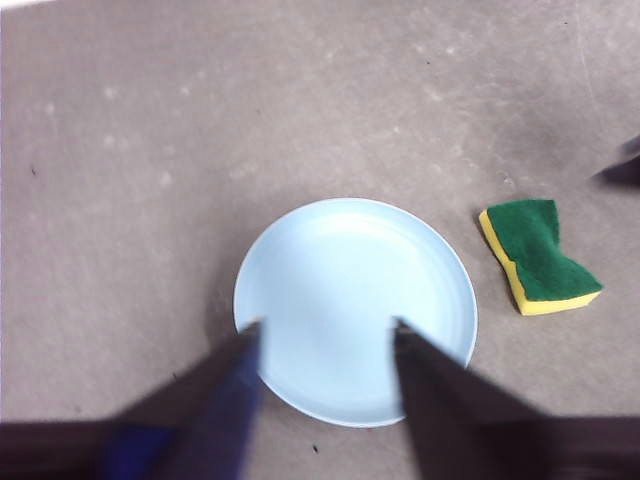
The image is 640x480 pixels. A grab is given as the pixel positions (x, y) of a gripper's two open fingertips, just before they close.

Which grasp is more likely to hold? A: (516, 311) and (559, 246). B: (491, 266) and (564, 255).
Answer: B

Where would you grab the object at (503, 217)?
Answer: [[484, 268], [571, 254]]

